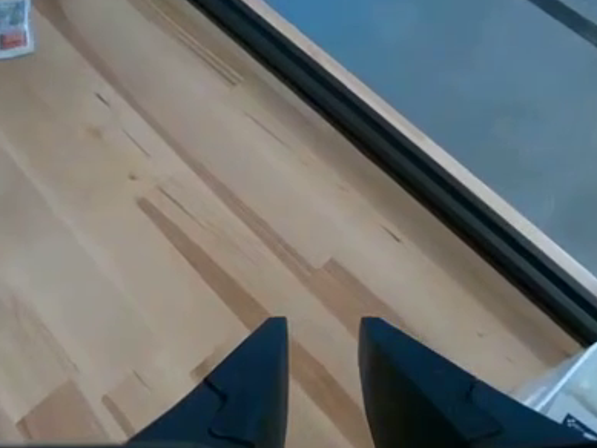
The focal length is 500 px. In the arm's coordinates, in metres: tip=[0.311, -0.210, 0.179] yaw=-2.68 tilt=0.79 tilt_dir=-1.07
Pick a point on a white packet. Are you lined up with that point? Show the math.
White packet: at (13, 32)
Spot straight below the gripper: (313, 423)
Error right in the image ≈ -0.232 m
Error up in the image ≈ 0.292 m
Image right, in the arm's axes = (cos(yaw), sin(yaw)) = (cos(-2.68), sin(-2.68)) = (-0.895, -0.445)
Image up, in the arm's axes = (-sin(yaw), cos(yaw)) = (0.445, -0.895)
Move = error right × image right + error up × image up = -0.232 × (-0.895, -0.445) + 0.292 × (0.445, -0.895) = (0.338, -0.158) m
Target = tip + move = (0.311, -0.210) + (0.338, -0.158) = (0.649, -0.368) m
Distance to move = √(0.338² + (-0.158)²) = 0.373 m
Lined up (within 0.02 m)? 0.373 ≥ 0.02, so no
